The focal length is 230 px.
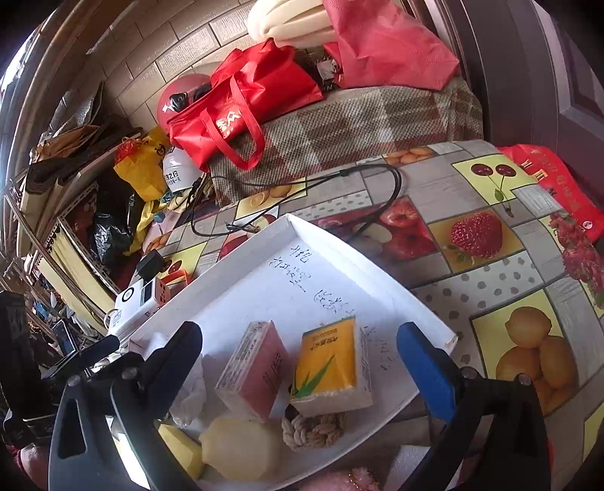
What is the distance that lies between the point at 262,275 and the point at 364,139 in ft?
1.333

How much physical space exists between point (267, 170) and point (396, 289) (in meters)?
0.502

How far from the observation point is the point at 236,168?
1.926 feet

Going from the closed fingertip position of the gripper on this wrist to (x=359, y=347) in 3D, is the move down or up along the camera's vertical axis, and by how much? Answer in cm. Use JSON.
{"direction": "down", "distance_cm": 3.0}

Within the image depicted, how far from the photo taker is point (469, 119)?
1.190 ft

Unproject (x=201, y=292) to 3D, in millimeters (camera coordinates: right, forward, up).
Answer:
(-131, 289, -49)

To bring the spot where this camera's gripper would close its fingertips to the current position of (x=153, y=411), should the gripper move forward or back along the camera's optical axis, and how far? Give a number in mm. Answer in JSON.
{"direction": "back", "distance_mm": 74}

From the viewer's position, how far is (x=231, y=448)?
135 millimetres

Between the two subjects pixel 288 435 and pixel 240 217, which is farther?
pixel 240 217

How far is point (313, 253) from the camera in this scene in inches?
11.35

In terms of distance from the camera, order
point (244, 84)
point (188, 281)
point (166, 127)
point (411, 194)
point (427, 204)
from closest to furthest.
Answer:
1. point (427, 204)
2. point (411, 194)
3. point (188, 281)
4. point (244, 84)
5. point (166, 127)

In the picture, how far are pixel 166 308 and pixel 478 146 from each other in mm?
595

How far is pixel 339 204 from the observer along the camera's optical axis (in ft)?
1.175

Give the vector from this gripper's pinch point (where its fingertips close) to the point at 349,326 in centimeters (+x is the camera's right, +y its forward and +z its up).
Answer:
(3.8, 4.5, -1.9)

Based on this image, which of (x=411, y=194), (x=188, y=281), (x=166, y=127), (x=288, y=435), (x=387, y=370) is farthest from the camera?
(x=166, y=127)

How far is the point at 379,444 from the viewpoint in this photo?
126mm

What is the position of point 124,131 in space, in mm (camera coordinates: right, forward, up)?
(-761, 689, 541)

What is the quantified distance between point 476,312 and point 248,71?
1.934 feet

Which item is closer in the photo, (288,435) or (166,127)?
(288,435)

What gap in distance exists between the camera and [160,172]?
707mm

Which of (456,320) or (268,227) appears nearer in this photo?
(456,320)

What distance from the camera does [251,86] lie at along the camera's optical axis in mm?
410

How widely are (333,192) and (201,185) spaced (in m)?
0.506

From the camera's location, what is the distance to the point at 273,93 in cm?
42.4

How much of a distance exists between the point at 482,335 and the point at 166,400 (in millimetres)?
225

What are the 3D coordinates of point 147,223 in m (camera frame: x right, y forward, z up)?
(-0.598, 0.774, 0.127)

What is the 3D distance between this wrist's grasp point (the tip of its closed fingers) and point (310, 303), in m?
0.113
